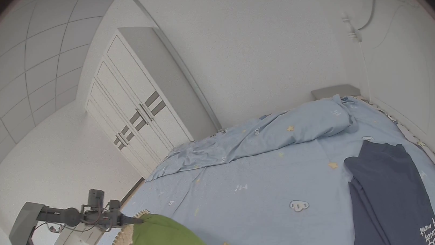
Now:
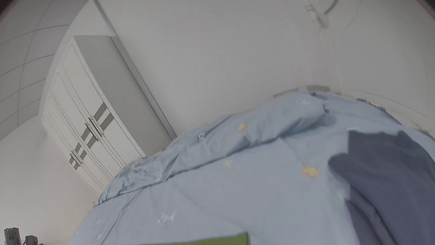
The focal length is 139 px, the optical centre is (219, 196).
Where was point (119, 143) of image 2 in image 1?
[169, 127]
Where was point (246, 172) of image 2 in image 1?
[294, 161]
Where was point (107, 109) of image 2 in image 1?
[159, 96]
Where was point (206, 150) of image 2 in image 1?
[263, 143]
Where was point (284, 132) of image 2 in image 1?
[320, 135]
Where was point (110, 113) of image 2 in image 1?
[161, 101]
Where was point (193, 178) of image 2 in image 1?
[255, 162]
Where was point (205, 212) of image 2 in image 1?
[270, 183]
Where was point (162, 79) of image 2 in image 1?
[207, 70]
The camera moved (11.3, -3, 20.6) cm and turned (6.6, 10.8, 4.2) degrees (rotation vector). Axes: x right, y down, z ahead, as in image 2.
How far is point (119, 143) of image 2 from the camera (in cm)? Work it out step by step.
Same point in image 1: (169, 127)
Lens distortion: too large to triangulate
Depth by eye ≈ 111.2 cm
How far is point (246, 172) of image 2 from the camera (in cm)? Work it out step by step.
Same point in image 1: (294, 161)
Lens distortion: too large to triangulate
Depth by eye ≈ 32.3 cm
